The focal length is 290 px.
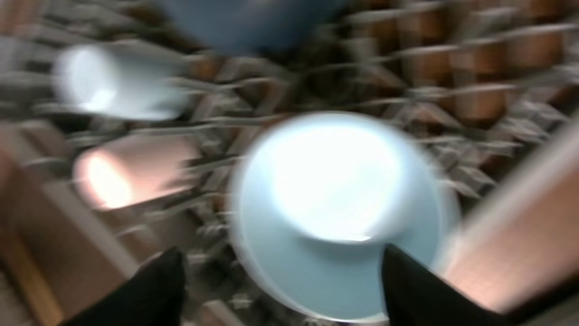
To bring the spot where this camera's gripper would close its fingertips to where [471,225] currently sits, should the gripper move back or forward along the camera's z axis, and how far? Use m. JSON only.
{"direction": "forward", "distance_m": 0.143}

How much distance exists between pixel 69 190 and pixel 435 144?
35.1 cm

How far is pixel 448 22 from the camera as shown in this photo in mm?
237

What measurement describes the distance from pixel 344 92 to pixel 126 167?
0.672 ft

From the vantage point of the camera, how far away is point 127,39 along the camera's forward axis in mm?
330

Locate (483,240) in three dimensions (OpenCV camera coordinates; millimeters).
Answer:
(178, 71, 263)

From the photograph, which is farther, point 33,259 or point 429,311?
point 33,259

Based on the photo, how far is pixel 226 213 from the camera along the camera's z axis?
1.079ft

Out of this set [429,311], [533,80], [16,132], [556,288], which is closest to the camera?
[429,311]

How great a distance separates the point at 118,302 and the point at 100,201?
24.3 cm

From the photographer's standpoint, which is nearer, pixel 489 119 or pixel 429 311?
pixel 429 311

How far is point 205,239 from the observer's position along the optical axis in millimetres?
336

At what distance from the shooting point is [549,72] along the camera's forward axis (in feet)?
0.726

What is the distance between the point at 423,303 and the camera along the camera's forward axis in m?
0.070

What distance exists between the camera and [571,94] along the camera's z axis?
21.7 centimetres

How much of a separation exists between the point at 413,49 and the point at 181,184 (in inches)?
10.18

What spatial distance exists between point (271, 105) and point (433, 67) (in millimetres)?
148

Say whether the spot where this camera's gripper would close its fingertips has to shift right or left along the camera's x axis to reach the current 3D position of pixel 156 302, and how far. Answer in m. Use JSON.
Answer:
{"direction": "left", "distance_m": 0.034}

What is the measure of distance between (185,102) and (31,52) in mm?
203

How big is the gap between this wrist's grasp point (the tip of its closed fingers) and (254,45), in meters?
0.187

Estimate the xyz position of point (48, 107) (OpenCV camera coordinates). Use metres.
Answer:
(-0.298, -0.068, 0.363)

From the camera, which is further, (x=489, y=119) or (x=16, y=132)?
(x=16, y=132)

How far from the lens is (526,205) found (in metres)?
0.249

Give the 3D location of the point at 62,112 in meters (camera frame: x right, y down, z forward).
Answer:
(-0.282, -0.062, 0.367)

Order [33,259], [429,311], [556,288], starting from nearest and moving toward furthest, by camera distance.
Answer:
1. [429,311]
2. [556,288]
3. [33,259]

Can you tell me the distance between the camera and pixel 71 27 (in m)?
0.349

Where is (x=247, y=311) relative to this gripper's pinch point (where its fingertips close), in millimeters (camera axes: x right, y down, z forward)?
(-44, 133, 233)
